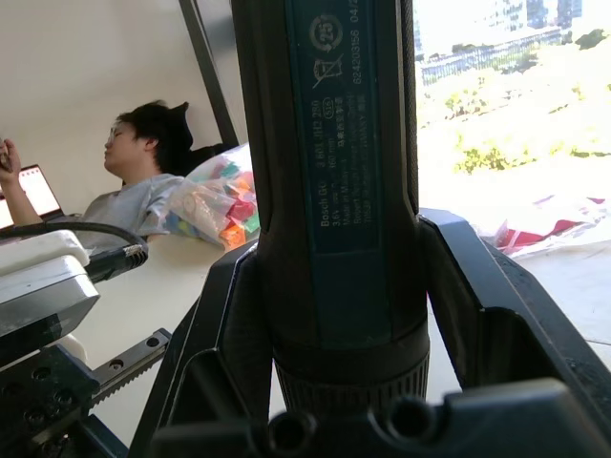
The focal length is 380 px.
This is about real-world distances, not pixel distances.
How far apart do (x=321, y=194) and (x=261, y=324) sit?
32mm

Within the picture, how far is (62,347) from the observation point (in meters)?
0.153

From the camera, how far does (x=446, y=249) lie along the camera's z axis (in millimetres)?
67

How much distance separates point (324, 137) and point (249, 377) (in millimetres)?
46

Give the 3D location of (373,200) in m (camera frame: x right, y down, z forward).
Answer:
(0.012, -0.005, 0.069)

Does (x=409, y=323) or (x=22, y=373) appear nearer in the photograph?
(x=409, y=323)

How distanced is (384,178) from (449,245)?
1.7 cm

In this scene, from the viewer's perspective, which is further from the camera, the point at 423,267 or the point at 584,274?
the point at 584,274

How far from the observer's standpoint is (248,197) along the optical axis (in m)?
0.622

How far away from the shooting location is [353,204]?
2.71 inches

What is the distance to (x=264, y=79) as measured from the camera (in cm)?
6.5

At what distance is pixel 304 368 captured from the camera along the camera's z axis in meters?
0.080

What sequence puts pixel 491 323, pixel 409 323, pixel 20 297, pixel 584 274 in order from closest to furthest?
pixel 491 323
pixel 409 323
pixel 20 297
pixel 584 274

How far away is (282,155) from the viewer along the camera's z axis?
67 millimetres

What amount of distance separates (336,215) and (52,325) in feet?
0.383

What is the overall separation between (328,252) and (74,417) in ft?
0.456

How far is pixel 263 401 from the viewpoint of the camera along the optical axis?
7.4cm

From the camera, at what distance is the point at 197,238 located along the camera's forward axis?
2.280 feet

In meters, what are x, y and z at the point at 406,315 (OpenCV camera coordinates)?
(0.021, 0.018, 0.078)

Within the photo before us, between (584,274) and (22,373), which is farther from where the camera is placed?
(584,274)

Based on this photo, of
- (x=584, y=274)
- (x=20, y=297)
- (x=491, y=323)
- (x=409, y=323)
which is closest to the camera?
(x=491, y=323)

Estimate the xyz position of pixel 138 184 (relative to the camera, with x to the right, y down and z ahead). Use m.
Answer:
(-0.498, -0.127, 1.104)

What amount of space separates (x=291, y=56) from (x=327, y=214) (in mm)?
28
